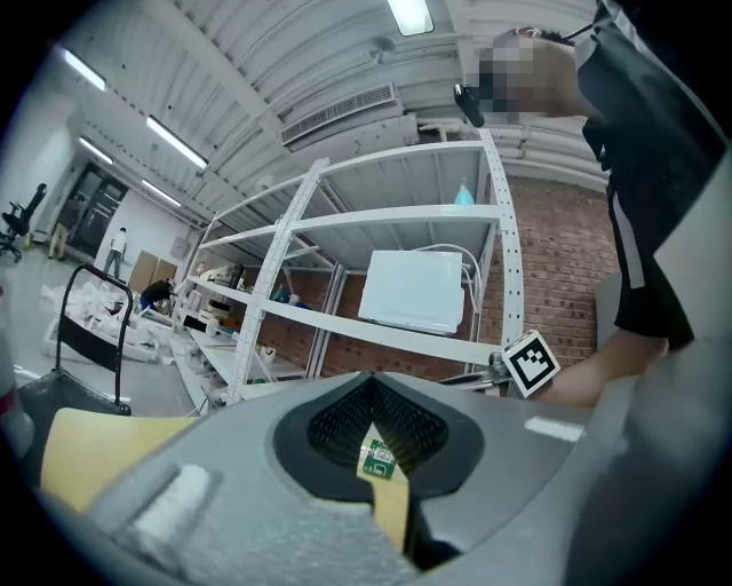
How far away does the point at (302, 137) sit from the point where this was shot? Use cm. A rough figure will do. Leave out the unit.
134

Distance, the point at (302, 137) to the point at (350, 362)? Use cm. A rough figure will do. Leave out the unit.
210

How much is the distance from the point at (325, 229) to the point at (215, 335)? Use cm. A rough figure will do. Leave out the unit.
132

the point at (289, 381) or the point at (325, 229) nearer to camera
point at (325, 229)

